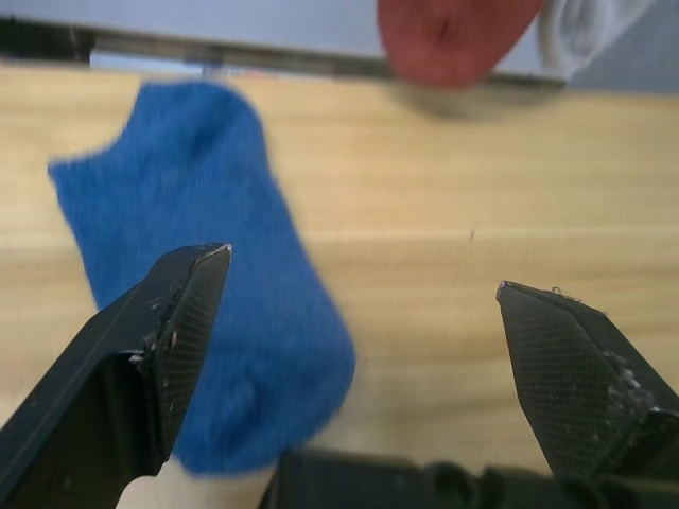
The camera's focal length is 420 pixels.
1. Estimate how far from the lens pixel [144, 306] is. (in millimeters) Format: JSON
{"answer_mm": 68}
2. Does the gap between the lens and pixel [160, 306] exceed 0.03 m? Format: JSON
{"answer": true}
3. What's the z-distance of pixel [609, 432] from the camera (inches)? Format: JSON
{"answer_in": 2.6}
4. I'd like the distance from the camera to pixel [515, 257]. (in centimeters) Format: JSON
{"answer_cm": 23.2}
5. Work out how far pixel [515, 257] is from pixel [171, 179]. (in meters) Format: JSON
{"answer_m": 0.180}
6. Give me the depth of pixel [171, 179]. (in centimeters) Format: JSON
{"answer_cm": 18.7}
